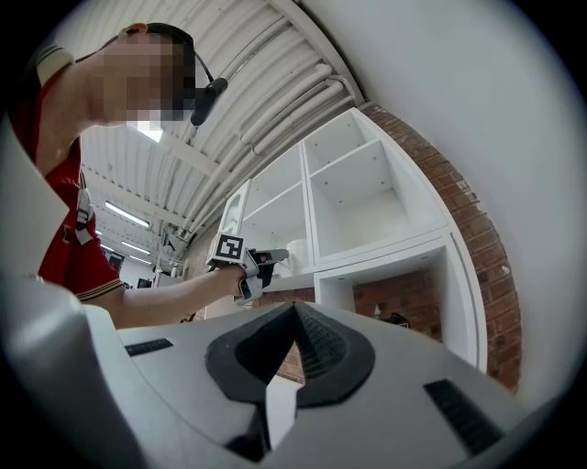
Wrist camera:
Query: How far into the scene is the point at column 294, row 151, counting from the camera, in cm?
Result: About 67.0 cm
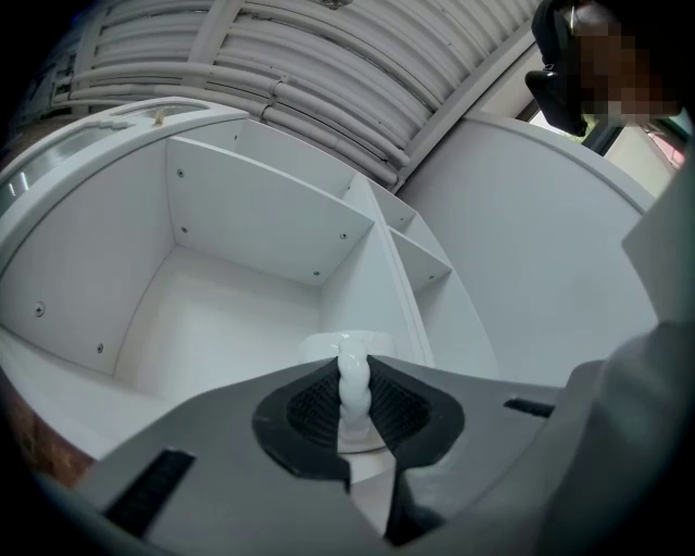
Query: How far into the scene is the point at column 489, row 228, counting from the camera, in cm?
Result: About 63.1 cm
